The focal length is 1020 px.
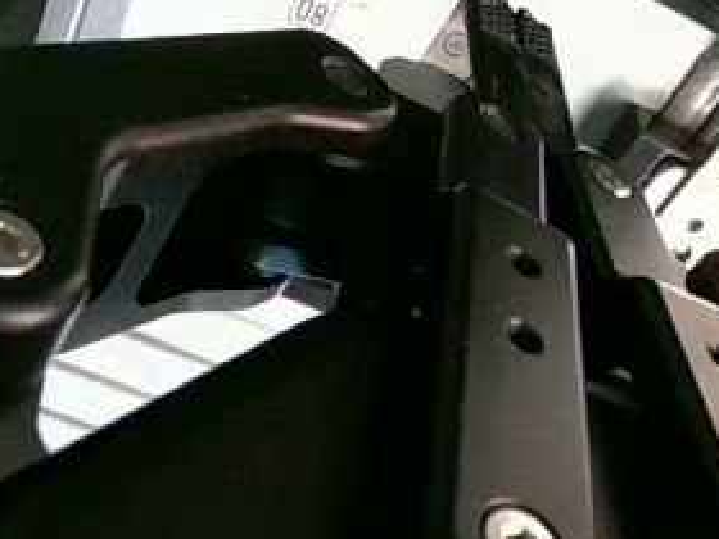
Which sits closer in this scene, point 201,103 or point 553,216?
point 201,103

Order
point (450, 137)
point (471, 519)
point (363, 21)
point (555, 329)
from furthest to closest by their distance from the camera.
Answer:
point (363, 21) → point (450, 137) → point (555, 329) → point (471, 519)

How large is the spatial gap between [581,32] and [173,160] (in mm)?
134

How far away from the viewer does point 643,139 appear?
0.698 feet

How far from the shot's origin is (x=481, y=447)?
0.07m

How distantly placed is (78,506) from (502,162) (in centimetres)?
6.8

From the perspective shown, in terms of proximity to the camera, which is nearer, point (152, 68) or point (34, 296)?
point (34, 296)

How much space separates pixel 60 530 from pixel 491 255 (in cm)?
4.6

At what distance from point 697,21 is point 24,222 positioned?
0.17 m

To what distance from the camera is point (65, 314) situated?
0.242 ft

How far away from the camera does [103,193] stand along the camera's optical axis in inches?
3.49

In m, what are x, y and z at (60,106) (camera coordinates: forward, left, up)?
(0.089, 0.026, 0.014)

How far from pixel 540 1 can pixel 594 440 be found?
13.3 cm

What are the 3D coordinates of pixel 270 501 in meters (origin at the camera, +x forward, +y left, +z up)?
(0.072, 0.006, -0.016)

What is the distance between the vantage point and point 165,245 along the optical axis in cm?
10.5

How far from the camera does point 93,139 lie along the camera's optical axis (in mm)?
87

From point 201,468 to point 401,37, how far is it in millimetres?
155

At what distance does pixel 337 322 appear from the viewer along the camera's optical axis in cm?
9.1

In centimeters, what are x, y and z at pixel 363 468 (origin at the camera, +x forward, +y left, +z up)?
(7.8, 0.0, -1.5)

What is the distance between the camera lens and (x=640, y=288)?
0.10 meters

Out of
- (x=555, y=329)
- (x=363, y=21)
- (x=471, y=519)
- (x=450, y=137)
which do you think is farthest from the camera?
(x=363, y=21)

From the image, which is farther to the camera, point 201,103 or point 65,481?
point 201,103

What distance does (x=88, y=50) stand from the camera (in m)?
0.10
